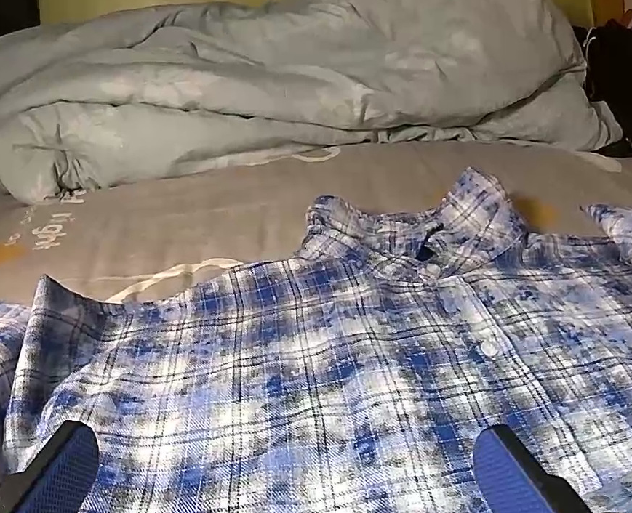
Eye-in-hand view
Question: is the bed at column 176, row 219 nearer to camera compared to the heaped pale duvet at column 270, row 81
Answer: Yes.

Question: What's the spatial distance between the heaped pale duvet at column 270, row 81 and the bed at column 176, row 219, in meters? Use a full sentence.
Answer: A string stretched from the heaped pale duvet at column 270, row 81 to the bed at column 176, row 219 would measure 0.249 meters.

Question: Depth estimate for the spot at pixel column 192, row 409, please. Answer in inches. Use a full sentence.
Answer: The spot at pixel column 192, row 409 sits 8.8 inches from the camera.

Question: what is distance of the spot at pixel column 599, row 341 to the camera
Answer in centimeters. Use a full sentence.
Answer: The estimated depth of the spot at pixel column 599, row 341 from the camera is 24.6 centimeters.

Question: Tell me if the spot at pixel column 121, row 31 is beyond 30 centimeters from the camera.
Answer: Yes.

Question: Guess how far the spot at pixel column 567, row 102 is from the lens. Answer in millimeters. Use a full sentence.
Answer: In this image, the depth of the spot at pixel column 567, row 102 is roughly 630 millimeters.

